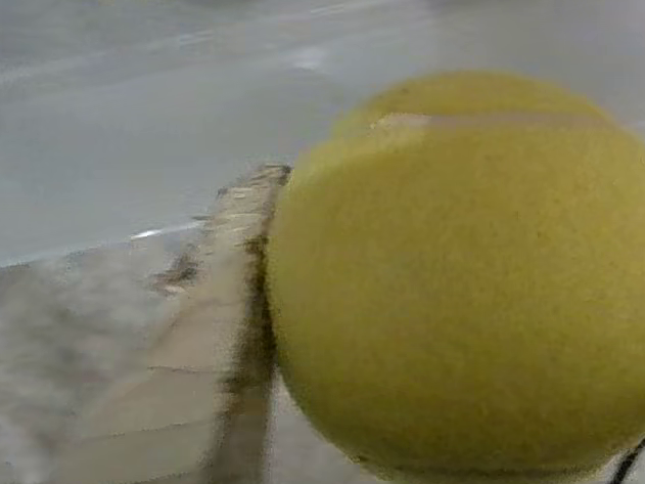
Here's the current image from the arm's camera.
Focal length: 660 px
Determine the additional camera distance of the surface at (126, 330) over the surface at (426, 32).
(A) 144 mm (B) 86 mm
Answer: (B)
